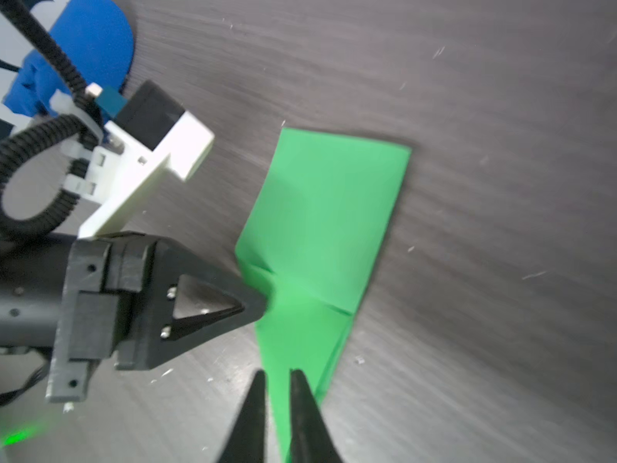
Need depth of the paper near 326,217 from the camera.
About 18.4cm.

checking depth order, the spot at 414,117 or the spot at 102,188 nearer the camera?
The spot at 102,188.

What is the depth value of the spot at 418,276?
About 16.1cm.

